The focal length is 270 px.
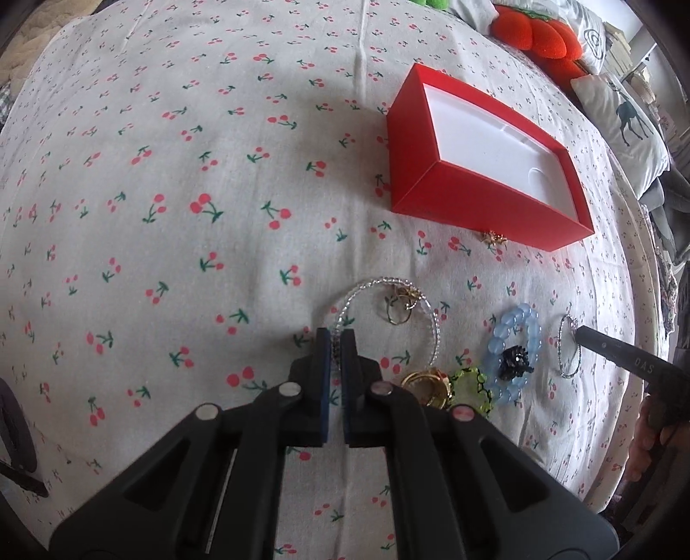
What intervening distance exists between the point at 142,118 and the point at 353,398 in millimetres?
209

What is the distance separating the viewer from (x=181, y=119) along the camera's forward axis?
13.2cm

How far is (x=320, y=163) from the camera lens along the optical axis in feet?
0.48

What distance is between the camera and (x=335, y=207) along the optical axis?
14.2 cm

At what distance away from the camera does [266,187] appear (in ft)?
0.43

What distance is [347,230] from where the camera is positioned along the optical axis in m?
0.14

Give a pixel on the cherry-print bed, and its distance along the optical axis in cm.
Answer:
(173, 172), 12.1 cm

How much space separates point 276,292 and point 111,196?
0.12 meters

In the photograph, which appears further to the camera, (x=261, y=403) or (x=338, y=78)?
(x=338, y=78)

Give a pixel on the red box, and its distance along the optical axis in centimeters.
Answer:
[475,202], 13.5 centimeters

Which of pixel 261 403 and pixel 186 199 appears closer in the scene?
pixel 261 403

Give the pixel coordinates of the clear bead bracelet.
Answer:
(431, 318)

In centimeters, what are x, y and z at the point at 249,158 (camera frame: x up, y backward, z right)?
(6.3, -13.4, -4.7)

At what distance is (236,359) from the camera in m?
0.11

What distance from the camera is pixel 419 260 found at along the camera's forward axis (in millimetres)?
151

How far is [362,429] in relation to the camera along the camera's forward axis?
0.06 metres

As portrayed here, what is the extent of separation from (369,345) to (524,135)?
0.21 metres

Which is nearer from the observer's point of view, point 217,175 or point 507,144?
point 217,175

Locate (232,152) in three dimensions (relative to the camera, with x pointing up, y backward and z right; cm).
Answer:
(6.7, -13.2, -5.7)

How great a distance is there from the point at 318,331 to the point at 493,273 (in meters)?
0.13
